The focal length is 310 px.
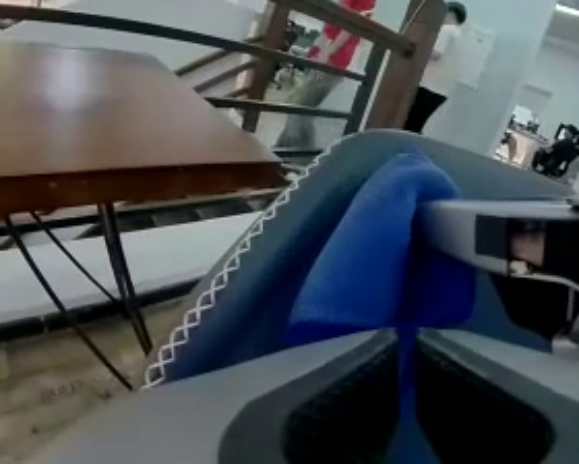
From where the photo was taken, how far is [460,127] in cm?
284.7

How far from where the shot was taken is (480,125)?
8.699ft

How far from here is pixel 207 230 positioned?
52.54 inches

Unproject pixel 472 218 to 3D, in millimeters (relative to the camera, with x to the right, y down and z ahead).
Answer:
(82, -4, 125)

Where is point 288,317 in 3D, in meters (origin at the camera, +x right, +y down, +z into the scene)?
(-0.002, 0.052, 0.196)

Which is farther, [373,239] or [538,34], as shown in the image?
[538,34]

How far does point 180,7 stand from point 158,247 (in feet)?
5.623

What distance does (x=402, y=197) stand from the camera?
160 millimetres

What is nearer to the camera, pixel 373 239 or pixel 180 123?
pixel 373 239

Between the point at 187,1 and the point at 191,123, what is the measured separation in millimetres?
2205

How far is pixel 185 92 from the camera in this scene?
47.7 cm

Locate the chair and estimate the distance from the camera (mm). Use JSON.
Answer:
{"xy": [240, 278], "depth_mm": 179}

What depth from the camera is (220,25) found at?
2.101m

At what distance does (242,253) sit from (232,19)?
100.07 inches

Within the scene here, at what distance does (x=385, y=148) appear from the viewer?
0.196 m

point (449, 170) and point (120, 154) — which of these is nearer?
point (449, 170)

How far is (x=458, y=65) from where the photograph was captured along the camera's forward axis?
8.717ft

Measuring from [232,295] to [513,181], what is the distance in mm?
223
